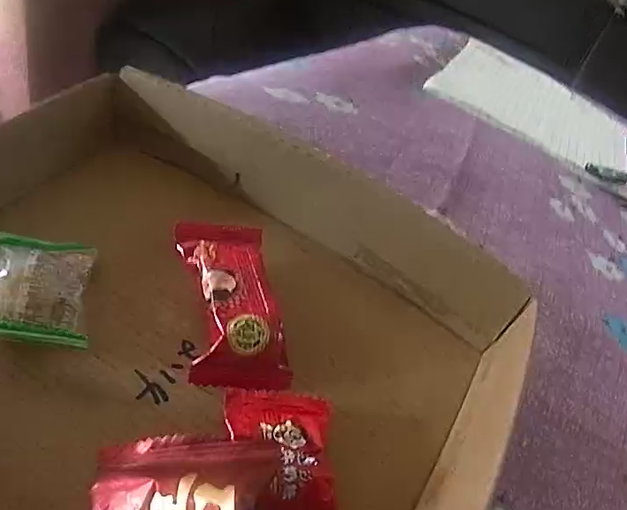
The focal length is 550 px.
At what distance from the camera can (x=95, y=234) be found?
201mm

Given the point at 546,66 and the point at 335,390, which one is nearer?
the point at 335,390

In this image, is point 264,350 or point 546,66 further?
point 546,66

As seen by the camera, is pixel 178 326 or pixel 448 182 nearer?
pixel 178 326

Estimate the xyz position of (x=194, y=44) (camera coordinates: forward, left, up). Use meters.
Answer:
(1.150, 0.236, 0.483)

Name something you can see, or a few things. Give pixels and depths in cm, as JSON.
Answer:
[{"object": "box", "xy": [459, 473], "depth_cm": 15.0}]

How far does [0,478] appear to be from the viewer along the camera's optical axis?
12.2 centimetres

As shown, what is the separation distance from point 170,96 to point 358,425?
0.158 meters

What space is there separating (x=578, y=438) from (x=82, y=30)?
4.220ft

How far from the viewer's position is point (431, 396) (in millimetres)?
190

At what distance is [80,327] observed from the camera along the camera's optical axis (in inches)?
6.05

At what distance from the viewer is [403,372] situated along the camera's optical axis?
194 mm

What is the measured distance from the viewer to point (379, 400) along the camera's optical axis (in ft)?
0.596

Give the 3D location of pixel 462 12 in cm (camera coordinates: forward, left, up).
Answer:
(128.4, -40.8, 63.6)

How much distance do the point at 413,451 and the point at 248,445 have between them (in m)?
0.064

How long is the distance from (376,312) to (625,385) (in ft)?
0.439

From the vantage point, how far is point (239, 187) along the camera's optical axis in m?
0.235

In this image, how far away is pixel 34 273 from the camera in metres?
0.153
